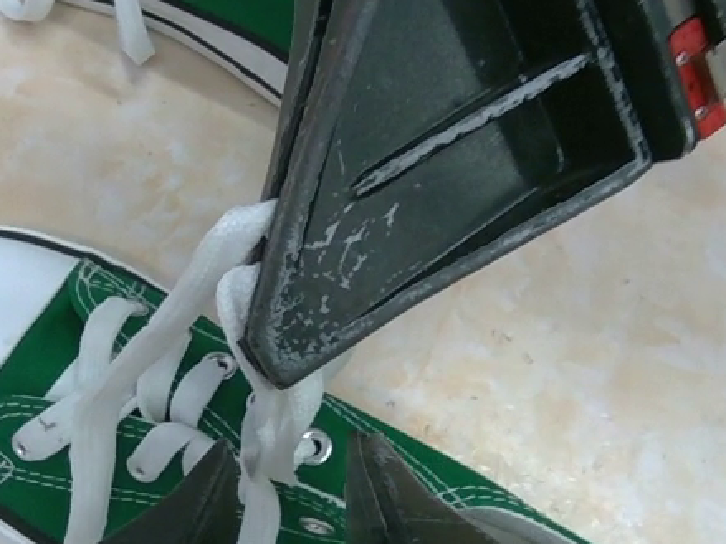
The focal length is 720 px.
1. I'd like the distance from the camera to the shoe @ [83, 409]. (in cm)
Roughly 18.8 cm
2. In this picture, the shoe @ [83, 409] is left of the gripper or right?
Left
